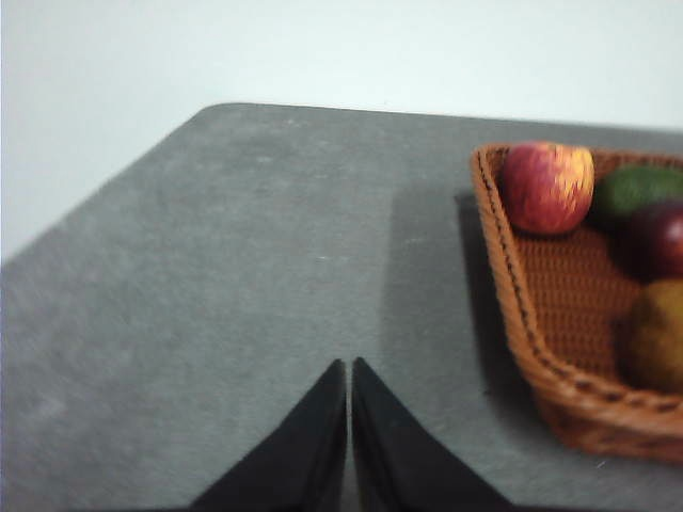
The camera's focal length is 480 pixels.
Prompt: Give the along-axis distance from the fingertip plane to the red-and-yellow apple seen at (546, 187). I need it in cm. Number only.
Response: 24.9

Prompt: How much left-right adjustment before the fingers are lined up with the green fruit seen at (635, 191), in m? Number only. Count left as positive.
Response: -0.215

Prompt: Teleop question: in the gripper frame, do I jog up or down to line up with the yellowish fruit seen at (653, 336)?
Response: down

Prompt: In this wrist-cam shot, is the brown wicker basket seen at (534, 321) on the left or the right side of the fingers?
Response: right

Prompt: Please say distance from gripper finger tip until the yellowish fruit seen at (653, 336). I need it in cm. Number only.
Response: 19.7

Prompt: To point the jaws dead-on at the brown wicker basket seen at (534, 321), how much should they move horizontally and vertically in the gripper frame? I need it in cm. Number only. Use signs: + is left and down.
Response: [-8.5, 3.7]

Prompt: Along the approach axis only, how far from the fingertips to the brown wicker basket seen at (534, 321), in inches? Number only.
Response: 3.8

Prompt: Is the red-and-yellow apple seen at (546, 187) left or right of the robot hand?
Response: right

